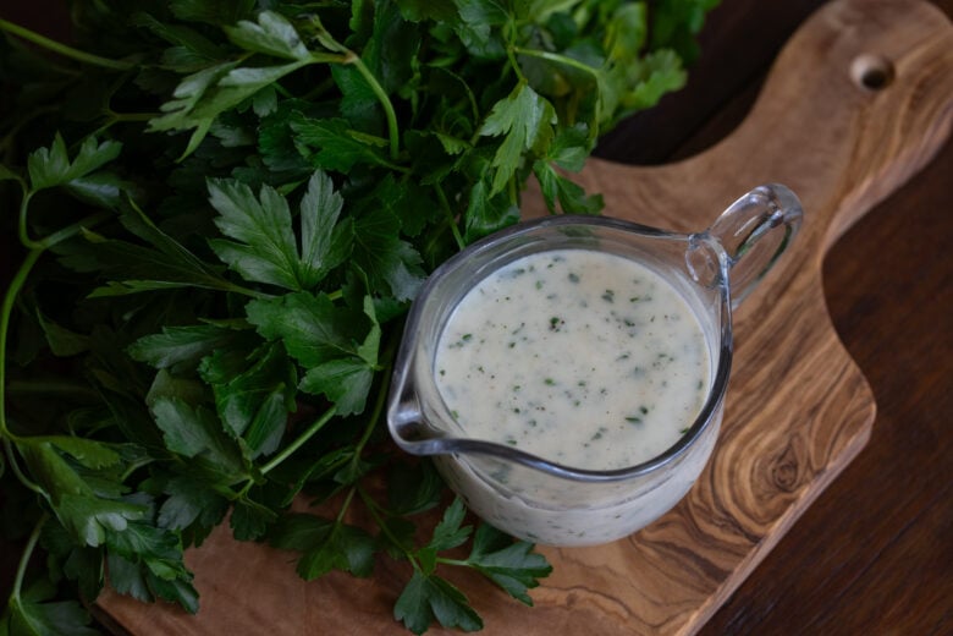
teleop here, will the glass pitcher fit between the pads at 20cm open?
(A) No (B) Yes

B

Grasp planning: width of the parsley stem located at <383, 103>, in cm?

0.3cm

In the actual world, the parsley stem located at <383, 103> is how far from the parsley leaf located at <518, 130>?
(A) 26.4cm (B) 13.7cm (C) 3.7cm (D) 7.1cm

C

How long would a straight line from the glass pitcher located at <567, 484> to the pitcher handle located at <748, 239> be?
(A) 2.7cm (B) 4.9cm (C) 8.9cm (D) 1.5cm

C

